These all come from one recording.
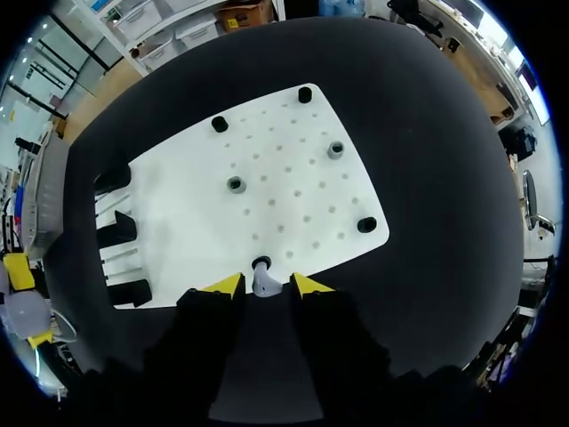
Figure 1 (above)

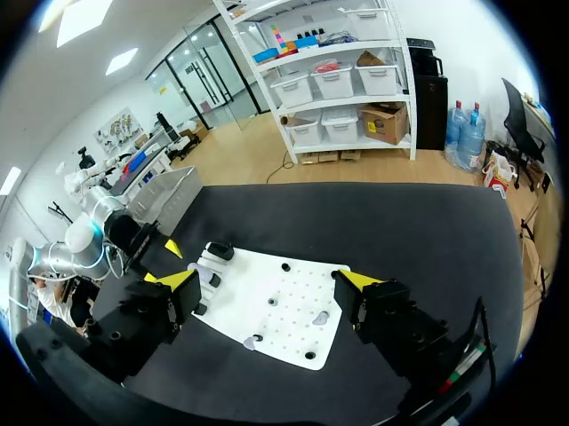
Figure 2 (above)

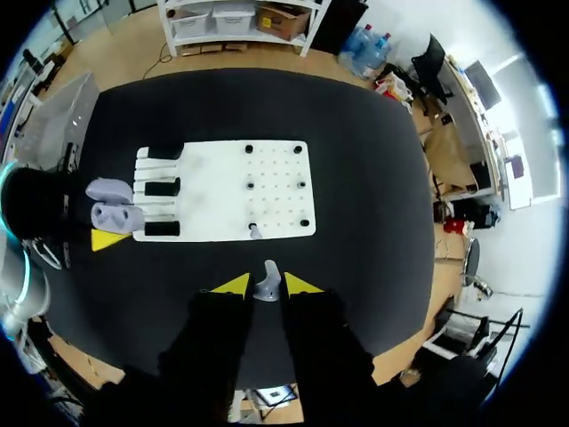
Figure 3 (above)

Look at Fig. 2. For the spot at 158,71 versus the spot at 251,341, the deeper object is the spot at 158,71.
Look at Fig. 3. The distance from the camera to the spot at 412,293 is 32.4 cm.
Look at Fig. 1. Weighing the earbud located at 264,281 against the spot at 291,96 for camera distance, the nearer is the earbud located at 264,281.
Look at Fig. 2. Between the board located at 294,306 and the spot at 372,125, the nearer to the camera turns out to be the board located at 294,306.
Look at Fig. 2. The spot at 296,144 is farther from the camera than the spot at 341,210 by 137.7 cm.
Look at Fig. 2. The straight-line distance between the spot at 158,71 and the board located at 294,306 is 506.3 cm.
